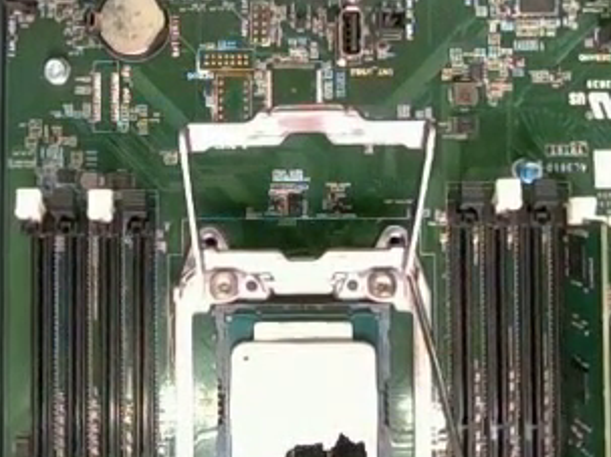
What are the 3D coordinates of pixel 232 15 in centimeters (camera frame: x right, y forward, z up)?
(-2.2, 23.6, 6.5)

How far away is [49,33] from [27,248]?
66 millimetres

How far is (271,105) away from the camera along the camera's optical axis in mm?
238

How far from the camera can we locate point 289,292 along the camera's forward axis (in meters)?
0.24

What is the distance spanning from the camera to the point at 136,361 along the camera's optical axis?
0.24 metres

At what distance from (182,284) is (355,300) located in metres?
0.05

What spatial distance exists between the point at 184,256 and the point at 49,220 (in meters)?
0.04

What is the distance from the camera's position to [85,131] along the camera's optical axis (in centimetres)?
23.7

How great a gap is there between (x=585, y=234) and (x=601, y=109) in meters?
0.04

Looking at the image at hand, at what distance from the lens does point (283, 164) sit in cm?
24.0

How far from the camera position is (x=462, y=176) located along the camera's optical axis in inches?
9.51

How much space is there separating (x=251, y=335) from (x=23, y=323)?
0.07m

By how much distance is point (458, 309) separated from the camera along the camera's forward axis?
0.24 meters

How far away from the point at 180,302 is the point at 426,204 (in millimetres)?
79

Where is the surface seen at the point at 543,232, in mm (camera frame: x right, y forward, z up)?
(69, 237, -1)

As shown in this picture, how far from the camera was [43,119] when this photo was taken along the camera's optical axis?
0.775 ft

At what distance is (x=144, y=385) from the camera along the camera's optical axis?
0.791 ft

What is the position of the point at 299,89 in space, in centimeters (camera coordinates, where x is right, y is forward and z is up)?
(-0.2, 23.8, 4.2)
